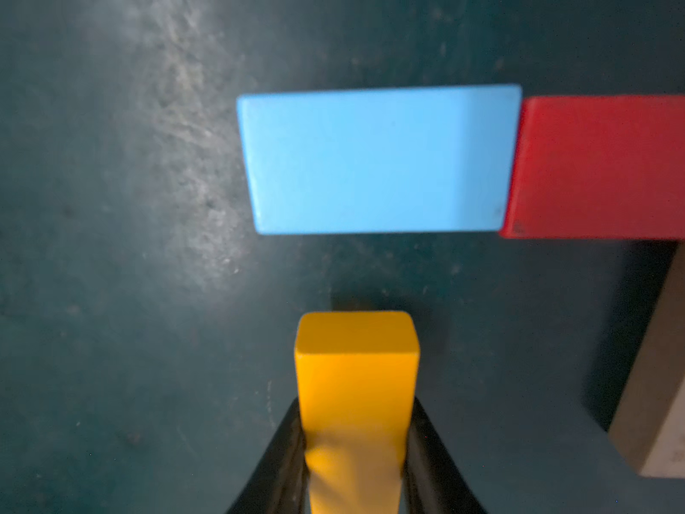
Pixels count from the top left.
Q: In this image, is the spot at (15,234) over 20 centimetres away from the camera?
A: no
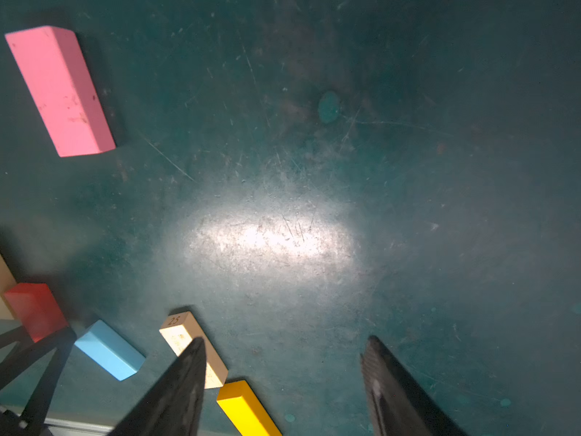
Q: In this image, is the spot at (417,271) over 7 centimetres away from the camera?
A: yes
